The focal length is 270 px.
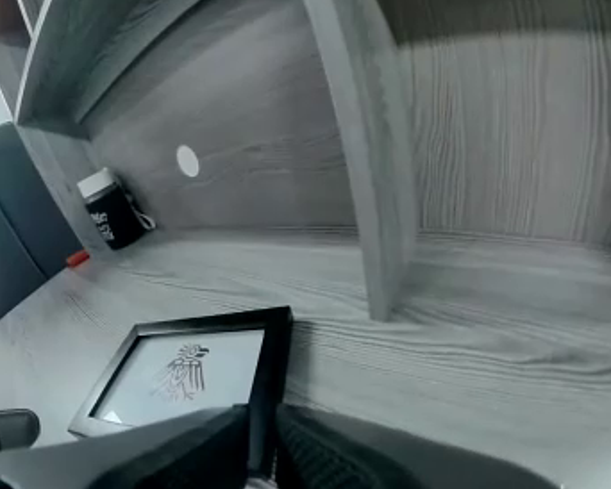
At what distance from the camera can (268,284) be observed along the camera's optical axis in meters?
0.24

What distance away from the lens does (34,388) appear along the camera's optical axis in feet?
0.56

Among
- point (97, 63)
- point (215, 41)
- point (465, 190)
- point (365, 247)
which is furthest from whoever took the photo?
point (97, 63)

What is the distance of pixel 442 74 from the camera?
7.35 inches

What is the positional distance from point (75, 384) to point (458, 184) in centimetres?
38.9

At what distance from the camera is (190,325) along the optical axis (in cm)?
19.8

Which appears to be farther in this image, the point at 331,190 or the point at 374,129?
the point at 331,190

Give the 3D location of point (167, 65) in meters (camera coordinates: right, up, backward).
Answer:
(-0.168, 0.238, -0.288)

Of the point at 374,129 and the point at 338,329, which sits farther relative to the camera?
the point at 338,329

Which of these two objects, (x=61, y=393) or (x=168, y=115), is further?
(x=168, y=115)

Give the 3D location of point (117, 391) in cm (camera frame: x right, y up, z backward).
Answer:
(-13.6, -10.7, -14.9)

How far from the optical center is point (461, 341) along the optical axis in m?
0.15

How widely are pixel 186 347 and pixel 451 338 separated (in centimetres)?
18.2

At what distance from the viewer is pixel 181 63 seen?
0.914 ft

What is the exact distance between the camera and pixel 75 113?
416mm

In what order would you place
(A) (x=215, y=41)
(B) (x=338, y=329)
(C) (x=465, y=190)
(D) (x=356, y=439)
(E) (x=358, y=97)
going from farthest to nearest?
(A) (x=215, y=41) > (C) (x=465, y=190) > (B) (x=338, y=329) > (E) (x=358, y=97) > (D) (x=356, y=439)

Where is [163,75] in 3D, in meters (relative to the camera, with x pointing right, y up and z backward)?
(-0.178, 0.230, -0.299)

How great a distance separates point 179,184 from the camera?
408mm

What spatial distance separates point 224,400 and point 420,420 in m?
0.11

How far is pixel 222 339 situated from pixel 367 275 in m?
0.11

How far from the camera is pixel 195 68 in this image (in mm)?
277

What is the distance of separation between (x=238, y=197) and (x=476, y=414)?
34.5 cm

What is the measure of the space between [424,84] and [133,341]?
32.2 centimetres
